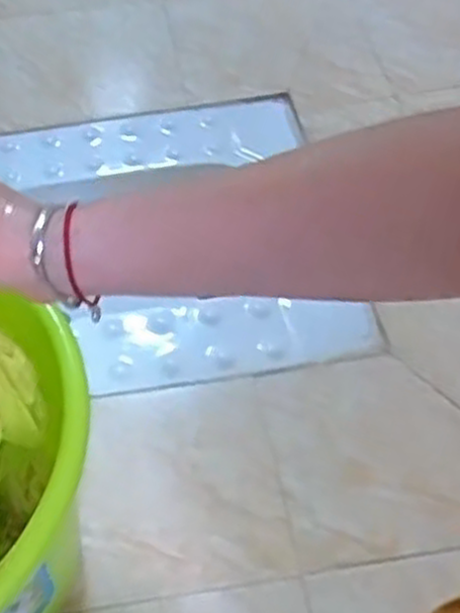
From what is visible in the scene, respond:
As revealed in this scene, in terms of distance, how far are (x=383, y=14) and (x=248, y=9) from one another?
21.2 centimetres

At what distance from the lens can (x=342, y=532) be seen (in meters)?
0.82

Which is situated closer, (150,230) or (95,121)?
(150,230)

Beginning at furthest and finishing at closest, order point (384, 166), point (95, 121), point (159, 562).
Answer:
1. point (95, 121)
2. point (159, 562)
3. point (384, 166)

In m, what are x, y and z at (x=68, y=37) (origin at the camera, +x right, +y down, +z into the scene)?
(-0.255, -0.425, 1.166)

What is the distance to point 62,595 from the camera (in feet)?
2.56

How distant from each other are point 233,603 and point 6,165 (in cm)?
61.3

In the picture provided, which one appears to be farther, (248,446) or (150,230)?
(248,446)

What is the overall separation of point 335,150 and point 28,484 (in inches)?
22.08

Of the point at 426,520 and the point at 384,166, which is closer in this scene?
the point at 384,166

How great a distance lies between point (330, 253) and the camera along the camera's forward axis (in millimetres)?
338

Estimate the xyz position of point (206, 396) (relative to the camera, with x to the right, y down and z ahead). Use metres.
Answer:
(-0.028, 0.096, 0.891)

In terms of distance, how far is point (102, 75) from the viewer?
112.8 cm

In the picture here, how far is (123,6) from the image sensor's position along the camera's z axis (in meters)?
1.20

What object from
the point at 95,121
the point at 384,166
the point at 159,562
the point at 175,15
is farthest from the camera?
the point at 175,15

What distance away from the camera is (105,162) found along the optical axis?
3.502ft

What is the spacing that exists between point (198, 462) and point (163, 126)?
0.49m

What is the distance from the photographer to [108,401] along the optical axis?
88.5 cm

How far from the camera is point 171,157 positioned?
1.06 meters

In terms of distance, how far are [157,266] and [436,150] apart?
5.03 inches

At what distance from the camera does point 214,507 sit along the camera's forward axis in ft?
2.73

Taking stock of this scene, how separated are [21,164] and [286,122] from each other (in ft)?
1.25

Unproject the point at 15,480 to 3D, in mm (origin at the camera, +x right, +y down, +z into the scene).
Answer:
(-206, 163, 766)
